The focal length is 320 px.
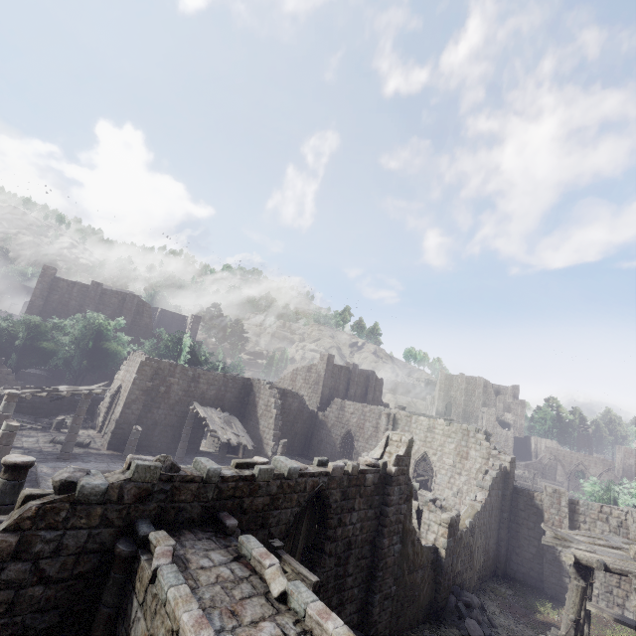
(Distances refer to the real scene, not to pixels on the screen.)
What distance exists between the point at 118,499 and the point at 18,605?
71.7 inches

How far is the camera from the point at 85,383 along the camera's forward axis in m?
40.5

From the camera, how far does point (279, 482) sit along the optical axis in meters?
8.78

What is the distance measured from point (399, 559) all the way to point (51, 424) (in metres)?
27.5

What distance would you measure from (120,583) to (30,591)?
4.32 feet

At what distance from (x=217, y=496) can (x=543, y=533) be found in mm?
24454

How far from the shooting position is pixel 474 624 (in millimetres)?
14117

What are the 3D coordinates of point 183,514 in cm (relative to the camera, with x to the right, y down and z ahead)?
(-295, 431, 698)

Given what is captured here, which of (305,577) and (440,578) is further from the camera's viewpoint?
(440,578)

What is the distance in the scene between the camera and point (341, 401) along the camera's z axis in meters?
34.6

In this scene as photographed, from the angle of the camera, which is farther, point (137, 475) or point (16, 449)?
point (16, 449)

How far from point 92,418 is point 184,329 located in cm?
2810

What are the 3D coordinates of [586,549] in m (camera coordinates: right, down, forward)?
(9.73, 8.36, 11.51)

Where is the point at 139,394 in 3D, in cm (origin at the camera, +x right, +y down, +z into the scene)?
(-1336, 569, 2381)

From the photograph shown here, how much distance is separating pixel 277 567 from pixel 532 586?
24745mm

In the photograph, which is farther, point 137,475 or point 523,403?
point 523,403

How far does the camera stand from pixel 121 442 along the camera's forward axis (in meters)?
23.1

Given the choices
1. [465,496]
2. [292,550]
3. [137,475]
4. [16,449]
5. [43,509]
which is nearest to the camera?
[43,509]

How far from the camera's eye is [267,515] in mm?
8547

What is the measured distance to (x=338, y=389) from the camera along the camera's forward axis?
4000cm

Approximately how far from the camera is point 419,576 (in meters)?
14.1

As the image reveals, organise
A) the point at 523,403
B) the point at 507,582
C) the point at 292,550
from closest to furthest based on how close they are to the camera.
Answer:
the point at 292,550, the point at 507,582, the point at 523,403

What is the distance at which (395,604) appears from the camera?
1259 centimetres
